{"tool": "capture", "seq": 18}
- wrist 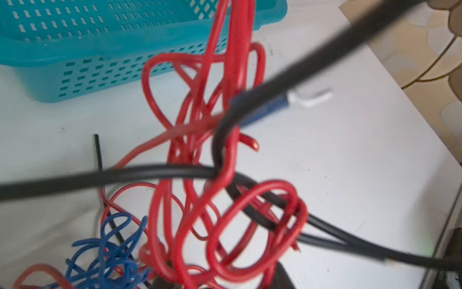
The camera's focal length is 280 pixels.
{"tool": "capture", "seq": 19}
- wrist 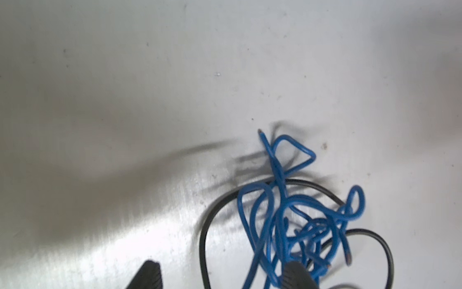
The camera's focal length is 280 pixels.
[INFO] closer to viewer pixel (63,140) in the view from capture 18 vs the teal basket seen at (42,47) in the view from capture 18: teal basket seen at (42,47) in the view from capture 18
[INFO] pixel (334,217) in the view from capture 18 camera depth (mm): 328
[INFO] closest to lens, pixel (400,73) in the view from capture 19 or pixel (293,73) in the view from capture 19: pixel (293,73) in the view from capture 19
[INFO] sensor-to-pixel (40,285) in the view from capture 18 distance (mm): 181
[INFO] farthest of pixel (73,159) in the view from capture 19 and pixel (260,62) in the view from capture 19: pixel (260,62) in the view from capture 19
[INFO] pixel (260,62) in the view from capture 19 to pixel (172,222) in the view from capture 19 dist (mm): 87
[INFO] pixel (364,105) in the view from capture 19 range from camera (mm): 178
